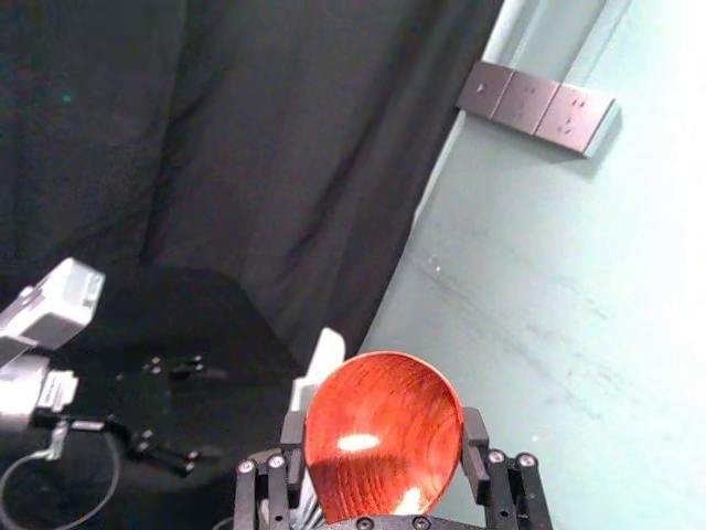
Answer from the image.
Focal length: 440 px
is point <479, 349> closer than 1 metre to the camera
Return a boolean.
True
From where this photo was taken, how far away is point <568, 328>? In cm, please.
69.2 centimetres or so.
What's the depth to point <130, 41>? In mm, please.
Point <130, 41> sits about 581 millimetres away.
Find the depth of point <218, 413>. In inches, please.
About 21.7 inches from the camera.
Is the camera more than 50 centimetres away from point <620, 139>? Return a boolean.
True
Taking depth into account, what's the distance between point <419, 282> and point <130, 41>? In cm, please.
Close to 64.2 centimetres.
